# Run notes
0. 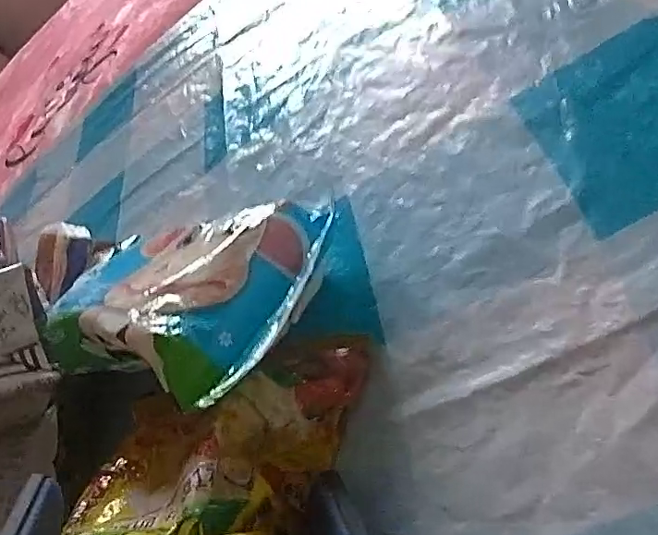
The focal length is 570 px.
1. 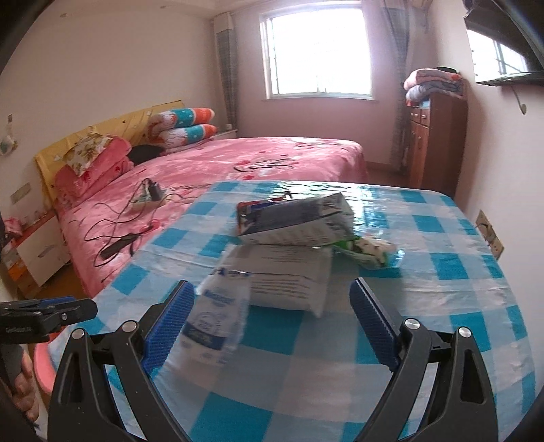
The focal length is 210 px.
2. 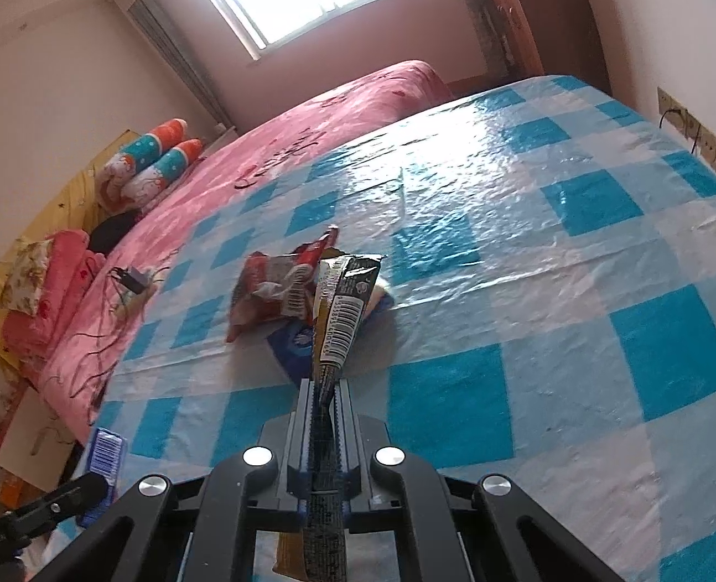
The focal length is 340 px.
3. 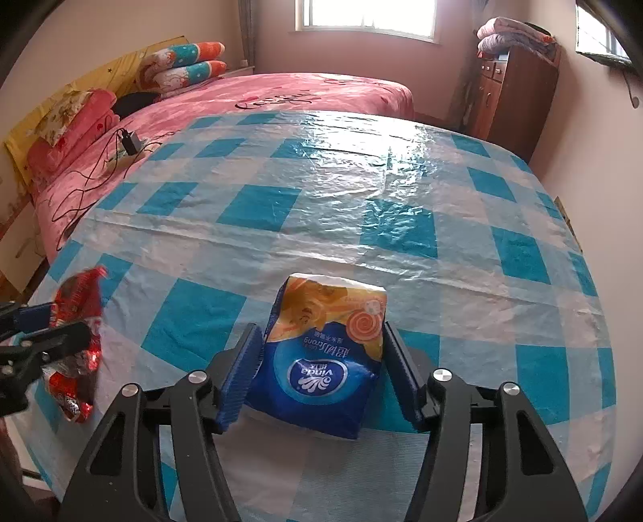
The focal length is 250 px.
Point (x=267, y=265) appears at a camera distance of 6.2 inches.
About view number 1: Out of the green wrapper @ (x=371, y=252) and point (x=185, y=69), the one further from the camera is point (x=185, y=69).
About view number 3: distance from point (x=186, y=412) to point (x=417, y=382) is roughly 2.9 inches
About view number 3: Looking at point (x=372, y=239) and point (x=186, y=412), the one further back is point (x=372, y=239).
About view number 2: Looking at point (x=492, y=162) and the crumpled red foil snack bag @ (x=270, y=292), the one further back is point (x=492, y=162).
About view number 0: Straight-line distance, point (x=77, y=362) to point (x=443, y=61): 6.0 inches.
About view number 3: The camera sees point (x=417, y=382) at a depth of 2.9 inches.
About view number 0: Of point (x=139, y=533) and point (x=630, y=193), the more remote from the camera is point (x=630, y=193).
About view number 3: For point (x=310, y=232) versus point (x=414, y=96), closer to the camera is point (x=310, y=232).
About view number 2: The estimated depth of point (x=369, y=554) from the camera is 4.3 inches.
